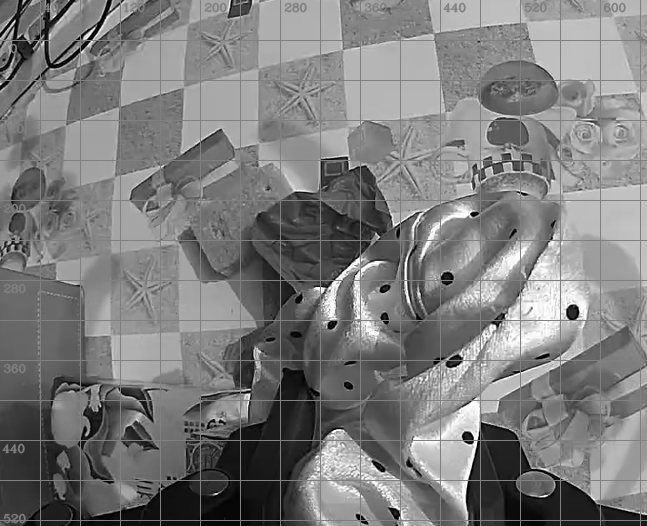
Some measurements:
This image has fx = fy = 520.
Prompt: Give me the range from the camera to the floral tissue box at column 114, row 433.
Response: 11 inches.

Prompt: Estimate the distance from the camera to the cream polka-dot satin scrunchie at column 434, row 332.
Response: The camera is 4 inches from the cream polka-dot satin scrunchie at column 434, row 332.

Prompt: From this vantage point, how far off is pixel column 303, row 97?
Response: The depth is 14 inches.

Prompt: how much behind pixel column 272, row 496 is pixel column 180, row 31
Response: by 13 inches

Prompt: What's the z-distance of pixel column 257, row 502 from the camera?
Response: About 3 inches from the camera.

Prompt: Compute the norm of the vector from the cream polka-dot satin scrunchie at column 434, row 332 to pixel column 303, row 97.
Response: Estimated: 12 inches.

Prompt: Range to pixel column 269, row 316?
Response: Looks like 13 inches.

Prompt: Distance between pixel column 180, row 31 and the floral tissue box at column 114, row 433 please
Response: 13 inches

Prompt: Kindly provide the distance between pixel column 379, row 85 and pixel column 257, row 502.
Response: 12 inches or so.

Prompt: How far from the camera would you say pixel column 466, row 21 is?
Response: The depth is 13 inches.

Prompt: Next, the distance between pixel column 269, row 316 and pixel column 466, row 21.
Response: Best guess: 10 inches.

